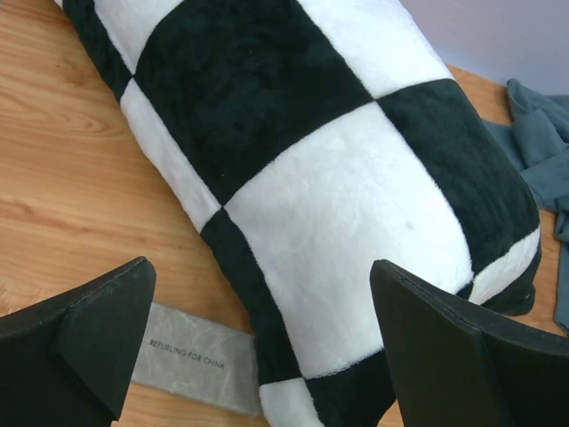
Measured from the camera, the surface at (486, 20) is 65.1 cm away.
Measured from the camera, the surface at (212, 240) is 32.9 cm away.
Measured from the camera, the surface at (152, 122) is 33.3 cm away.
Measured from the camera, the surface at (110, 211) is 37.9 cm away.
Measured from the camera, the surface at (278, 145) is 27.8 cm away.
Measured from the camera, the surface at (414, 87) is 30.3 cm away.
